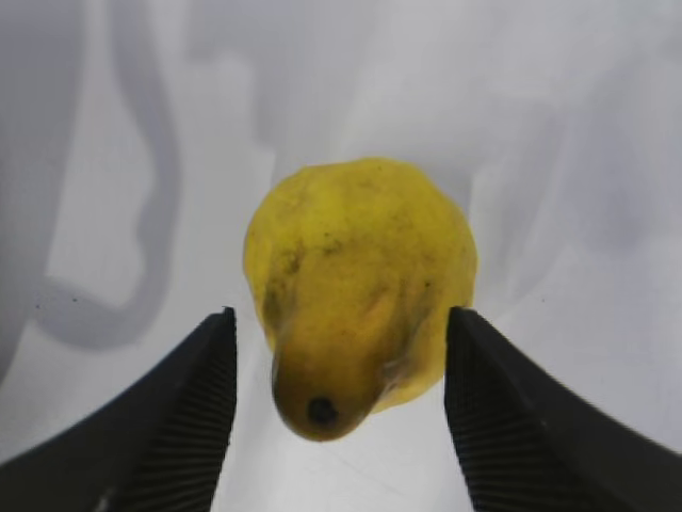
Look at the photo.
What's the straight-line gap from fingertip to the pear at (x=357, y=288)? 15mm
